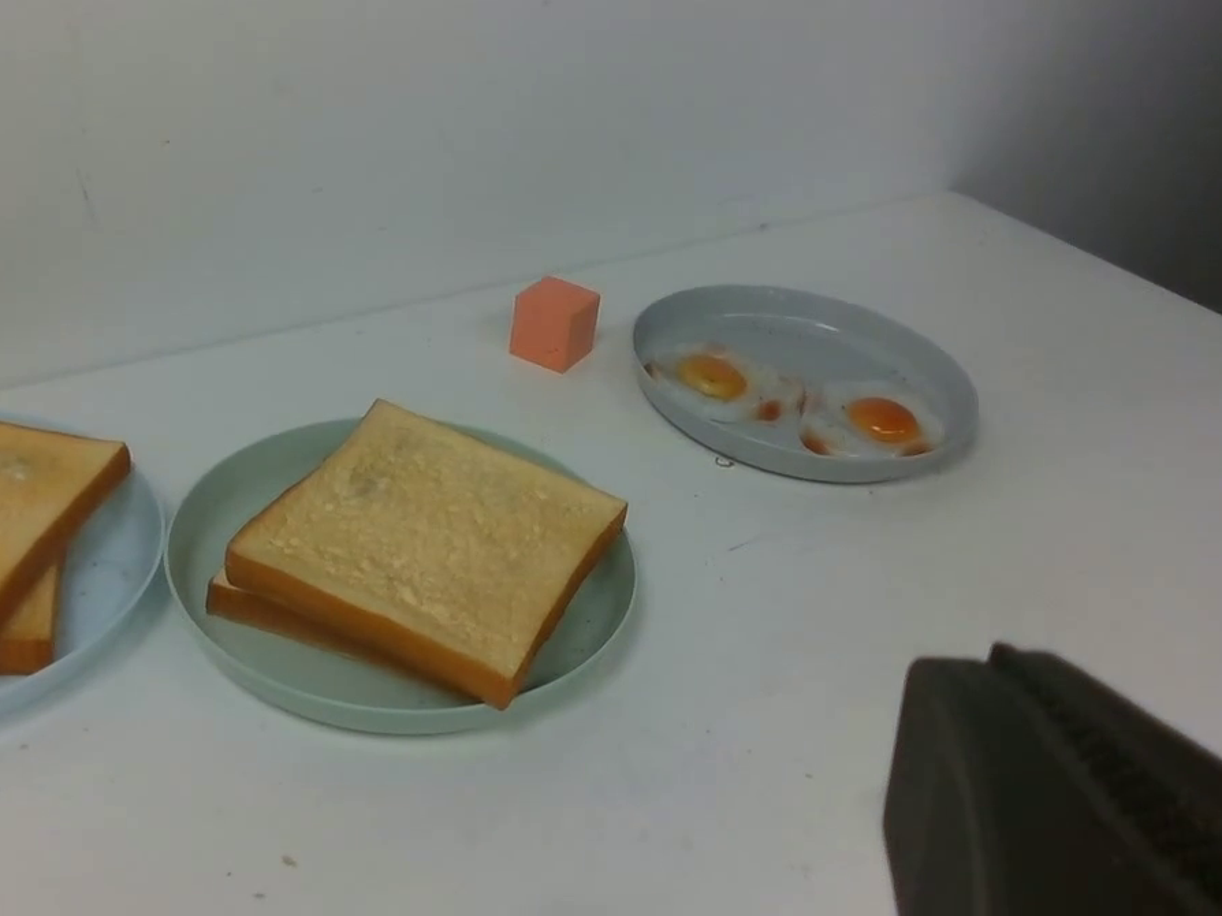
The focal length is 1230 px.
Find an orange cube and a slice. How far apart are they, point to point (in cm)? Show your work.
Orange cube: at (555, 305), depth: about 65.7 cm
Slice: at (427, 548), depth: about 45.3 cm
Gap in the image plane: about 12.5 cm
Depth gap = 65.7 - 45.3 = 20.4 cm
Distance = sqrt(gap in the image plane^2 + depth gap^2) = sqrt(12.5^2 + 20.4^2) = 23.9 cm
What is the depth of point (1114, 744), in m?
0.10
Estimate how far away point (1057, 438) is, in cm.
67.4
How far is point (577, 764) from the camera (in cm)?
43.5
